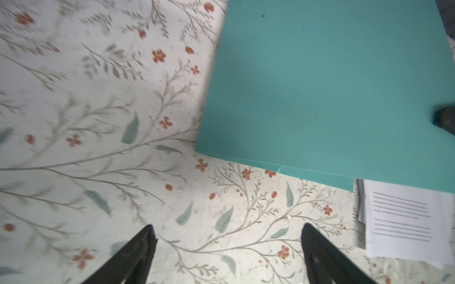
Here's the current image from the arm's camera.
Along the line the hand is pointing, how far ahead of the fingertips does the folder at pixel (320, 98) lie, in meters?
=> 0.115m
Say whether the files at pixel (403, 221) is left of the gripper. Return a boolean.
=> false
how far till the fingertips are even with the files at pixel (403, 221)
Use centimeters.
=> 11.9cm
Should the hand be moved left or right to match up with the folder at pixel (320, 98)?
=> right
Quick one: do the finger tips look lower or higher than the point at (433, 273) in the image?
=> higher
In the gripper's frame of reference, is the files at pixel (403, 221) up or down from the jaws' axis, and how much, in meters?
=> 0.144m down
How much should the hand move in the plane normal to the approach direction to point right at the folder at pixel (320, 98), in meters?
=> 0.105m to the right / 0.050m up
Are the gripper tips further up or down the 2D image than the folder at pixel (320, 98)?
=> down
